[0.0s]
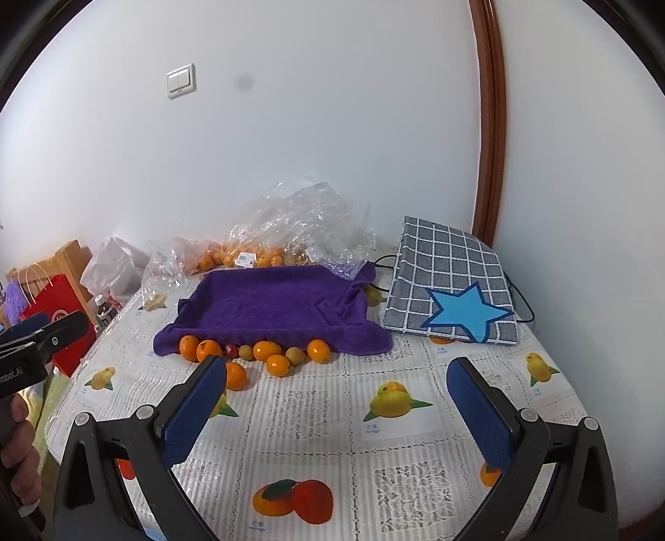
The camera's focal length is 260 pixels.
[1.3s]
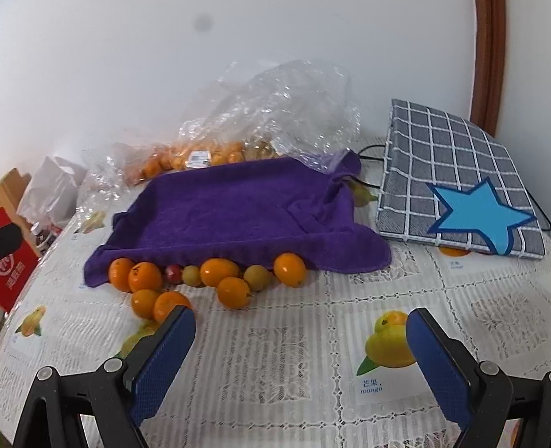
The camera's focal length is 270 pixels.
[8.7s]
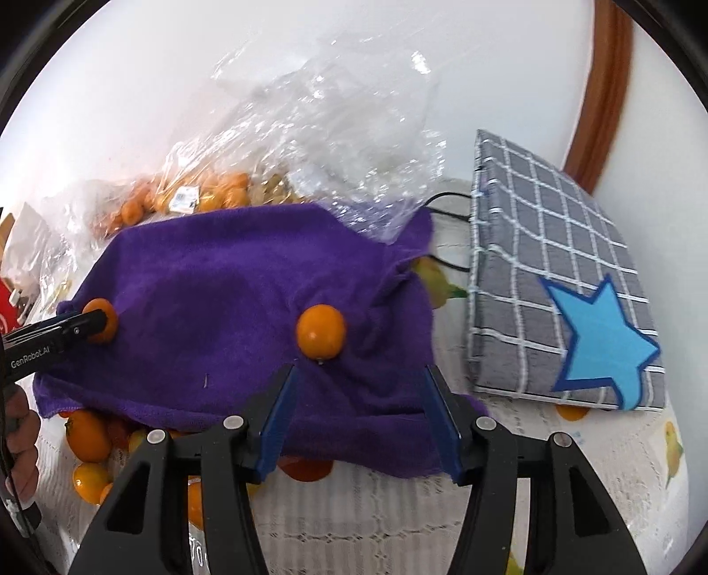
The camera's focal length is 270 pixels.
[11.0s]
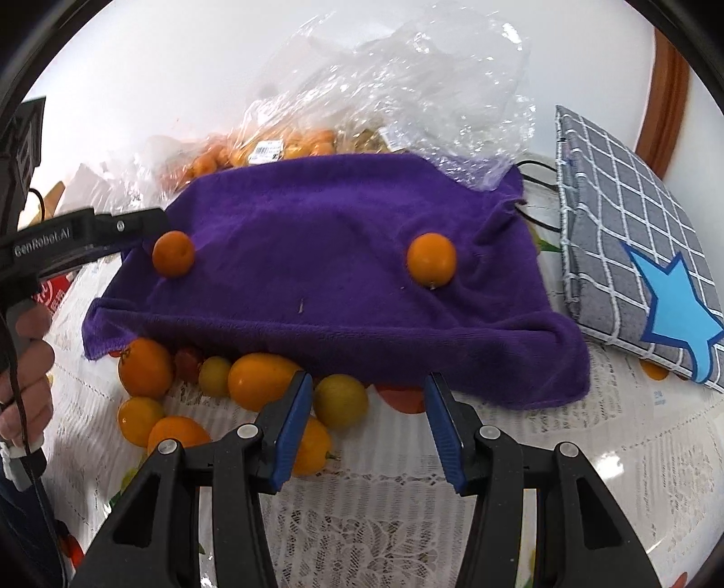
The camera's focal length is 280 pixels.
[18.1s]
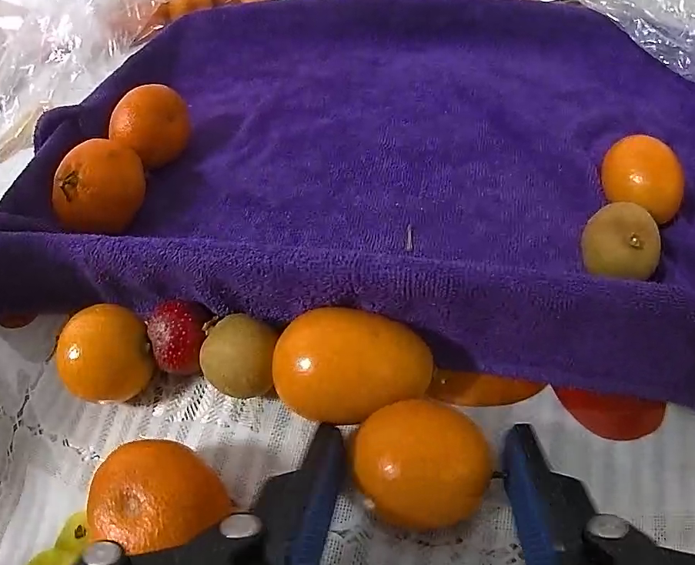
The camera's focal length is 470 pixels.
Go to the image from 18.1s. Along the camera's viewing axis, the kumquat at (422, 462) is 9.7 cm out.
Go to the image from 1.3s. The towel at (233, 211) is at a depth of 40.0 cm.
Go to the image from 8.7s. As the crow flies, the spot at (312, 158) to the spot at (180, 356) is 22.4 cm.
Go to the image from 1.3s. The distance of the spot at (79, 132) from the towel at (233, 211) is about 60.4 cm.
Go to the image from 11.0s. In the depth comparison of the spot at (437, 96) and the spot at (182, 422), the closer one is the spot at (182, 422).
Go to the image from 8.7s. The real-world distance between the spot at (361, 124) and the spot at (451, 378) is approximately 24.2 cm.
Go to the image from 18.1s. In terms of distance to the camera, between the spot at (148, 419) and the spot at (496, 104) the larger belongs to the spot at (496, 104).
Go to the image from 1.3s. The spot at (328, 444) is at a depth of 15.0 cm.
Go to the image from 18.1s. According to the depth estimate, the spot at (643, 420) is 11.5 cm from the camera.
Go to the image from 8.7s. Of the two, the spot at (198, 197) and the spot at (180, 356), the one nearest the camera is the spot at (180, 356).
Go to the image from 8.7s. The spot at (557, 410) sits 14.9 cm from the camera.
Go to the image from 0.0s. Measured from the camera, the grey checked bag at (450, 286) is 46.8 cm away.
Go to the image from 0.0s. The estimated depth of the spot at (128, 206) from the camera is 64.7 cm.
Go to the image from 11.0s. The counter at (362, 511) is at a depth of 10.6 cm.
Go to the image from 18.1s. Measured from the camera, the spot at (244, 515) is 8.1 cm away.
